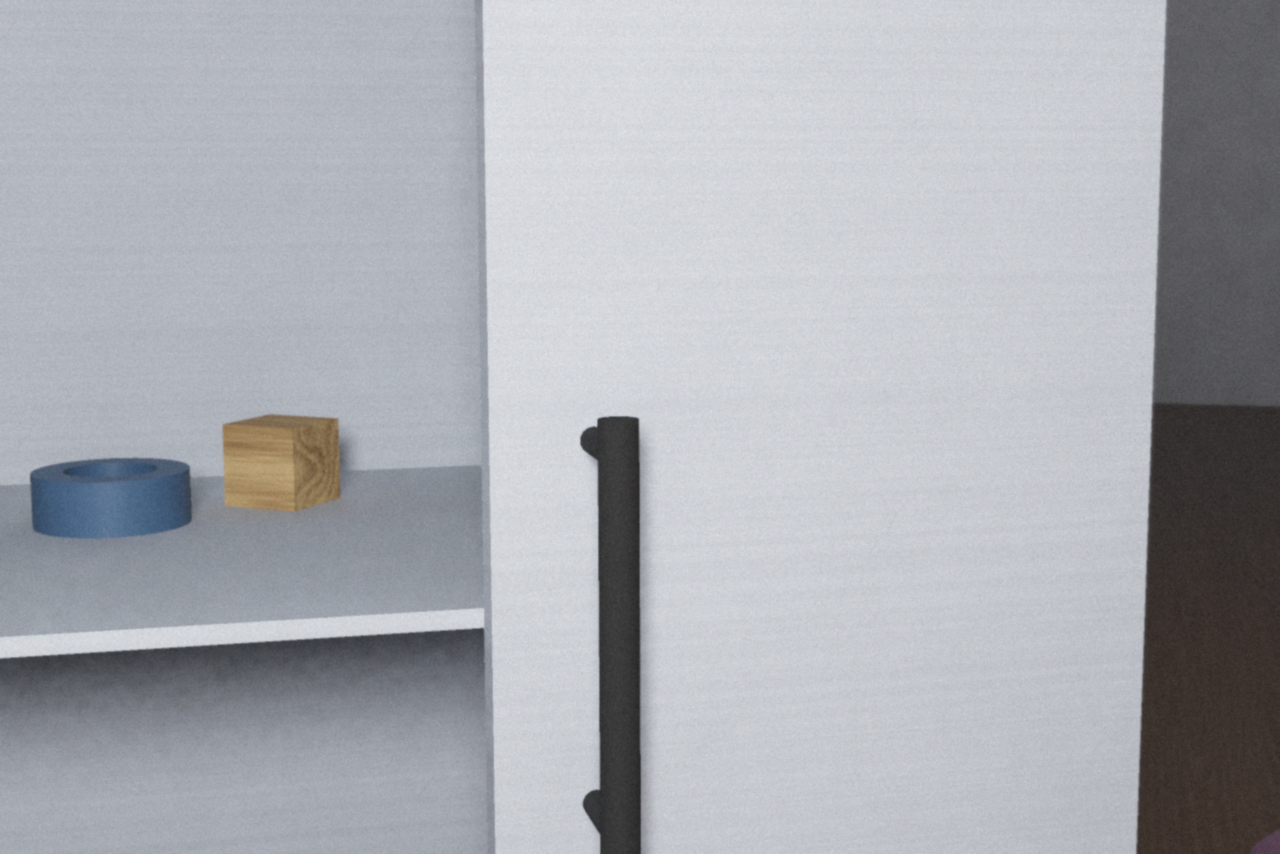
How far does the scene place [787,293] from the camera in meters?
0.522

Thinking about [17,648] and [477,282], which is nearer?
[17,648]

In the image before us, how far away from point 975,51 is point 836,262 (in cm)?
7.1

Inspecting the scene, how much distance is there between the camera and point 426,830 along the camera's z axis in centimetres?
79.6

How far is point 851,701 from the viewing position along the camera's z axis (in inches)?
21.42

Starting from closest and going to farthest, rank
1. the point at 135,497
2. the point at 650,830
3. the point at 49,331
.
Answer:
the point at 650,830 < the point at 135,497 < the point at 49,331

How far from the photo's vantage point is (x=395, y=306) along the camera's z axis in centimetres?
76.3

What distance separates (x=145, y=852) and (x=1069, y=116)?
1.575ft

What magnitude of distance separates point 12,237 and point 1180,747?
0.965 metres

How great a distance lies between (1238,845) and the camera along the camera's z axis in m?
1.179

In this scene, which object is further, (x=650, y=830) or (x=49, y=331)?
(x=49, y=331)

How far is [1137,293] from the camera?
54.8cm

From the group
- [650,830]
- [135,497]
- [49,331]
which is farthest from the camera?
[49,331]

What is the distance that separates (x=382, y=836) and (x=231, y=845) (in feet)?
0.205

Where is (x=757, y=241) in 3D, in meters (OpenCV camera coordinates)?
(0.033, -0.051, 0.518)

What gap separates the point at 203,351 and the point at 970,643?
13.71 inches

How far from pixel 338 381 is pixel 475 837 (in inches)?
8.09

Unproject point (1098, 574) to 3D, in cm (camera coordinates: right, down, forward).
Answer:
(13.7, 4.4, 55.8)

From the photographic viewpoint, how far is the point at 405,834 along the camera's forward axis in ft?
2.606

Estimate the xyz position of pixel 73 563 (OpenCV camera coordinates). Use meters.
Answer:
(-0.179, 0.043, 0.590)

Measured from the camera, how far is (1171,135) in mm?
3265

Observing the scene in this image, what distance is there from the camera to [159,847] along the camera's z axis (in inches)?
30.31
